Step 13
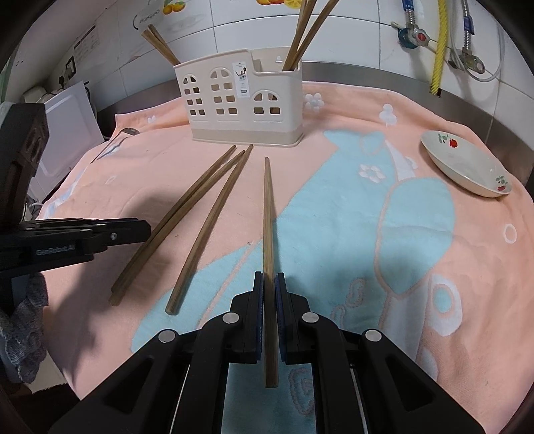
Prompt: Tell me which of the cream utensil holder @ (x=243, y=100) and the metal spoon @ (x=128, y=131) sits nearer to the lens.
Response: The cream utensil holder.

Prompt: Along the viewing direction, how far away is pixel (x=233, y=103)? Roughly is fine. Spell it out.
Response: Twenty-four centimetres.

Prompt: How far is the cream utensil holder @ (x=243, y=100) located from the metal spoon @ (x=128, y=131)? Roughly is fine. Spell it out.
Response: Thirty-five centimetres.

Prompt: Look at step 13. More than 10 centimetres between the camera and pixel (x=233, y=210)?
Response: Yes.

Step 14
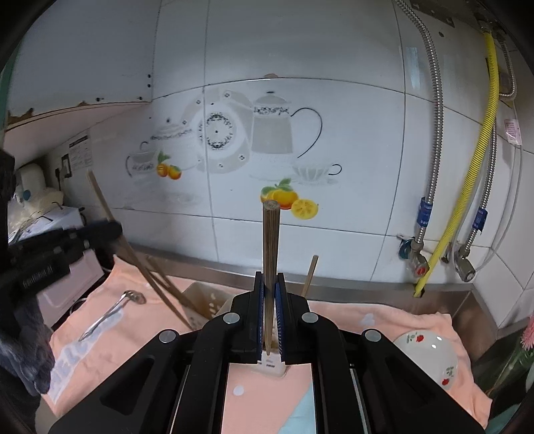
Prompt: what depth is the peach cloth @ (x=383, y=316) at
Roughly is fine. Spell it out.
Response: Thirty-six centimetres.

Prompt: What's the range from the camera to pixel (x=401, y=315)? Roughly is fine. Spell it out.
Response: Thirty-five centimetres.

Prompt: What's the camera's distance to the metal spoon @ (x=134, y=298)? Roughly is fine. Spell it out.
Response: Forty-three centimetres.

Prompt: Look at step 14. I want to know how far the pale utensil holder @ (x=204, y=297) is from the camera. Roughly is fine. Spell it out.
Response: Thirty-six centimetres.

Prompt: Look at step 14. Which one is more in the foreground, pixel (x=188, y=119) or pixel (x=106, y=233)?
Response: Pixel (x=106, y=233).

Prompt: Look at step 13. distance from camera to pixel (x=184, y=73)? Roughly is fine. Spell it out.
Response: Twenty-three centimetres.

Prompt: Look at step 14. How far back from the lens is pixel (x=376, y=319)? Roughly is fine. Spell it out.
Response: Thirty-seven centimetres.

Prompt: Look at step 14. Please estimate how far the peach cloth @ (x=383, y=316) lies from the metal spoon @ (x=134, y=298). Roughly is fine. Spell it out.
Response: Sixty centimetres.

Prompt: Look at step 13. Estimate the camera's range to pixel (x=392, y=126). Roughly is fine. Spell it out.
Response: Thirty centimetres.

